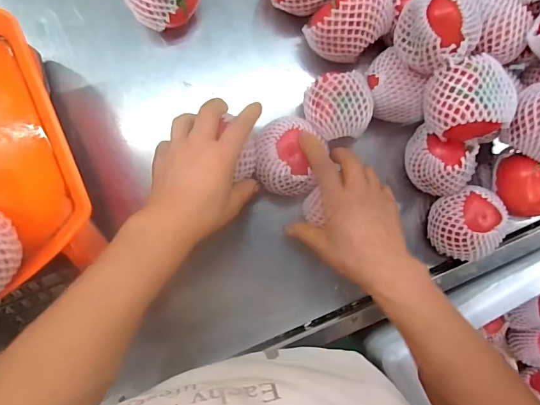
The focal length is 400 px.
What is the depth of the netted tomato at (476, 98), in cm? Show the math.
Edges: (423, 98), (518, 98)
True size ≈ 9.6 cm
Size in the image = 518 − 423 = 95 px
Depth = focal length × true size / size in the image = 400 × 9.6 / 95 = 40.4 cm
